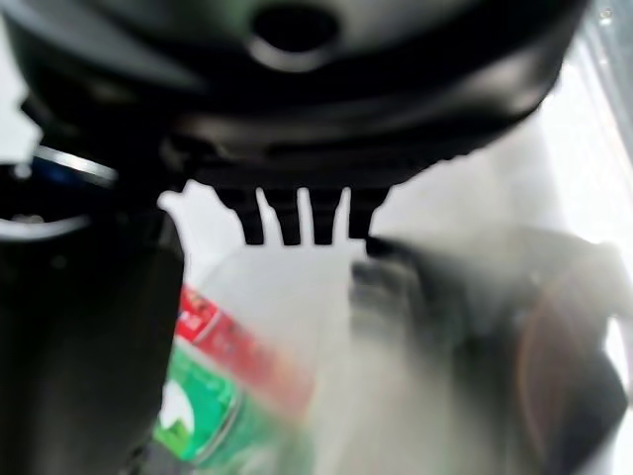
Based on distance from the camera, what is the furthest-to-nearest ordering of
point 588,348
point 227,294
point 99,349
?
1. point 227,294
2. point 588,348
3. point 99,349

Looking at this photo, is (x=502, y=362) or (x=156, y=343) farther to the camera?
(x=502, y=362)

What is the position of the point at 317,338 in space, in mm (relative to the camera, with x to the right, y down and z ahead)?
(1, 44, 144)

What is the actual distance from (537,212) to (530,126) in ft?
0.140

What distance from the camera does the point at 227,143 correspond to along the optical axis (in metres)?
0.061

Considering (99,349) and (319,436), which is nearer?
(99,349)

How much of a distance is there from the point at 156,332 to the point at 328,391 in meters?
0.085

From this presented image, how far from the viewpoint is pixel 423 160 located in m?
0.071

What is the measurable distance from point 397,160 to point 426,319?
8.5cm

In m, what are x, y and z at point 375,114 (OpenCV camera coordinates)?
(0.011, -0.025, 0.055)

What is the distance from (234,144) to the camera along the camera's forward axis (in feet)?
0.201

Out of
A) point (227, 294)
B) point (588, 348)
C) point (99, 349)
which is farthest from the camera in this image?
point (227, 294)

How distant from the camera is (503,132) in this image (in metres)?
0.064

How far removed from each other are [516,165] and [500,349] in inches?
3.24

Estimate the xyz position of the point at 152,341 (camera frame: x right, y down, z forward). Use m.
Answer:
(-0.039, 0.023, 0.072)

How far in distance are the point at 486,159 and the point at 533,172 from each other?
0.020m

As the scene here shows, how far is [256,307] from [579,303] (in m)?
0.153

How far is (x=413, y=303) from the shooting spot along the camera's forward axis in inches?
5.32

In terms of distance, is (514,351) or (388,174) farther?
(514,351)

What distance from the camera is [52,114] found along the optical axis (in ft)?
0.179

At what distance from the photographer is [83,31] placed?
43mm

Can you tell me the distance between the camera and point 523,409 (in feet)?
0.375

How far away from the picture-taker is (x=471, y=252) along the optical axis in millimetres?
133
